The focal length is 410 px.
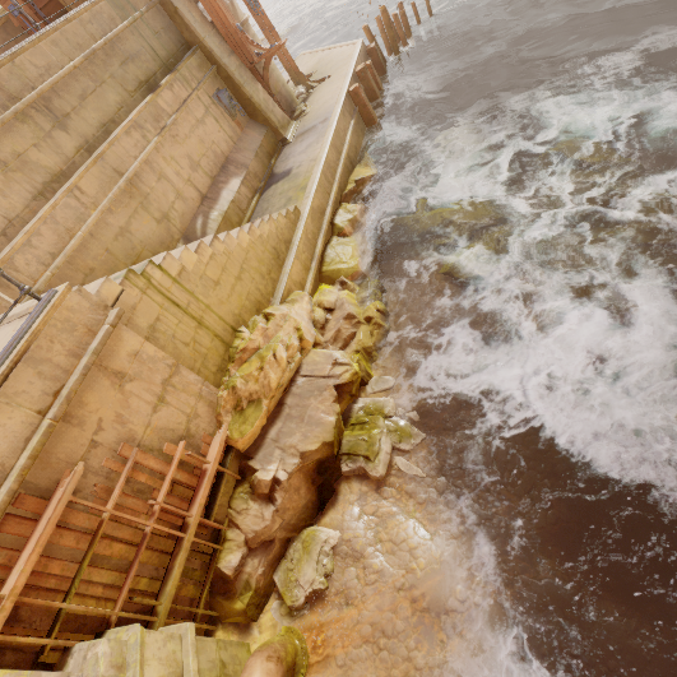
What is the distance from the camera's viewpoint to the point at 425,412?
731 cm

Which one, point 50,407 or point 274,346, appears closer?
point 50,407

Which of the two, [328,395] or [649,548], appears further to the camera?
[328,395]

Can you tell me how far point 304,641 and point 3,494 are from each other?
4.10 m

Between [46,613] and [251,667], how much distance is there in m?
2.35

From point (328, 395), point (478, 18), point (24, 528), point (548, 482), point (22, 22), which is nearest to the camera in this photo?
point (24, 528)

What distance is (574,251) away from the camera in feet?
25.3

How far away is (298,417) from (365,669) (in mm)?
3486

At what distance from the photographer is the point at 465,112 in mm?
13657

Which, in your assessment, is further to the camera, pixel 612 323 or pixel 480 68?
pixel 480 68

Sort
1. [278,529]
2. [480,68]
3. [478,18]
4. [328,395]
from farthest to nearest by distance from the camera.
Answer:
[478,18] → [480,68] → [328,395] → [278,529]

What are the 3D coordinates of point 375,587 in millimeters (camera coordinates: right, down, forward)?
(509, 3415, 5849)

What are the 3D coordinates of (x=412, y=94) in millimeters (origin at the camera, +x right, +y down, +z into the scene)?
(3122, -10295, 16689)

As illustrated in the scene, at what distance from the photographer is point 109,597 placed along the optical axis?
500cm

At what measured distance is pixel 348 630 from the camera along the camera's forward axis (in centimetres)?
563

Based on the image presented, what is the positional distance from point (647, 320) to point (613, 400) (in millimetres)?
1502

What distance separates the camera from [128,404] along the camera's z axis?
219 inches

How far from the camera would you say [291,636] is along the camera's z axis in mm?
5729

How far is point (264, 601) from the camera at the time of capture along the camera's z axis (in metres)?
6.16

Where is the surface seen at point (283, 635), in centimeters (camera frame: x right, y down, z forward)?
(-74, 398, 572)

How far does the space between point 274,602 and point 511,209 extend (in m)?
9.01

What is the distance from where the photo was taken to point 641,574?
507 cm

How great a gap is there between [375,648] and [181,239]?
9214 mm
